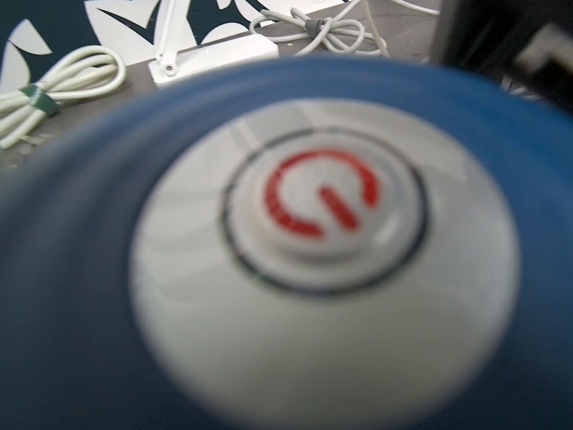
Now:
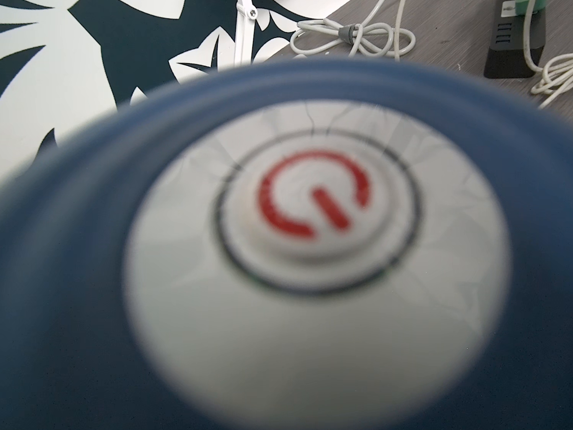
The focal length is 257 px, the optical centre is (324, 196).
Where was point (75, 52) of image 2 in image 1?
out of view
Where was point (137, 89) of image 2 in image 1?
[26, 21]
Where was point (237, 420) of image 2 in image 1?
on the gripper
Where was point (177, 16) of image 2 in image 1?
out of view
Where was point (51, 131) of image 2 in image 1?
out of view
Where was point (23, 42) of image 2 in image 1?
out of view
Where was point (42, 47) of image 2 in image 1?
out of view
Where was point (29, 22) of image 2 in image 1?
out of view
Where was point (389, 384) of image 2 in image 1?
on the gripper
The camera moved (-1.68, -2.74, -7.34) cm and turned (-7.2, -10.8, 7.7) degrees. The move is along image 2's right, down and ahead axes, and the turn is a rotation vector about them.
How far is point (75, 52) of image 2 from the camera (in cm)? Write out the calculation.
Same point in image 1: out of view, so can't triangulate
Estimated depth ≈ 36.7 cm
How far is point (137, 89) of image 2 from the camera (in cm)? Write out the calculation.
Same point in image 1: (26, 21)
Lens distortion: small, but non-square pixels can throw off triangulation
Estimated depth ≈ 42.9 cm
